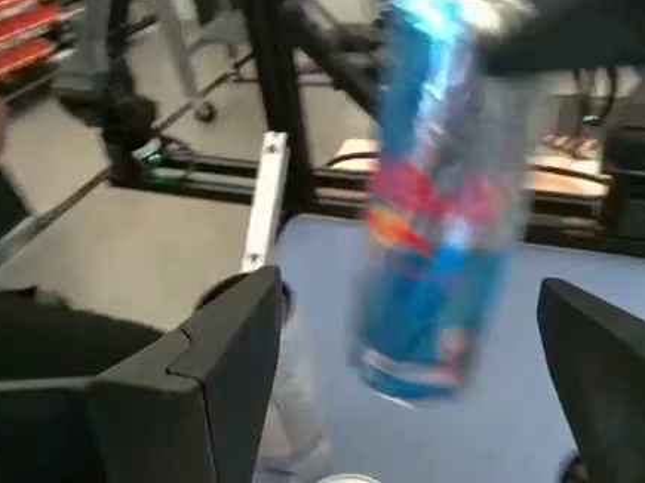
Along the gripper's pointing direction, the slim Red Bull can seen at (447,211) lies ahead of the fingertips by 48mm.
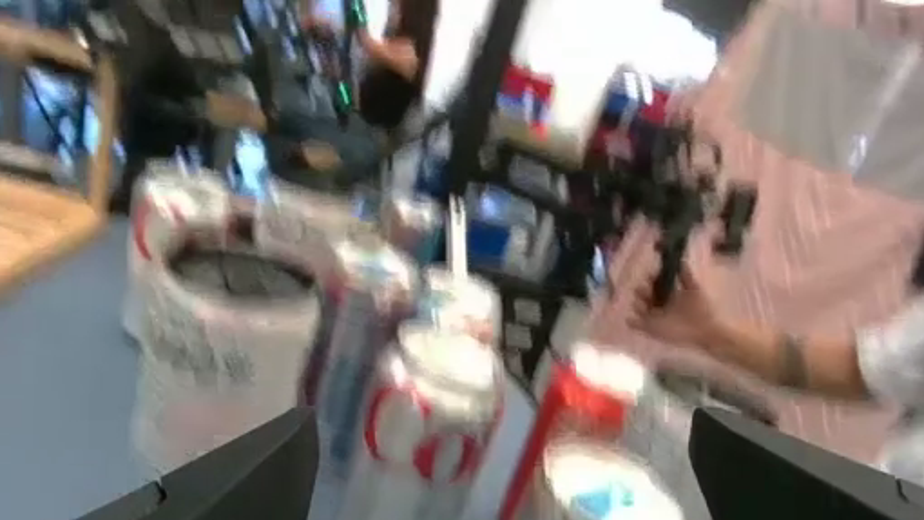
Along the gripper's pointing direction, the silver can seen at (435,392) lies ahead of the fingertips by 134mm.
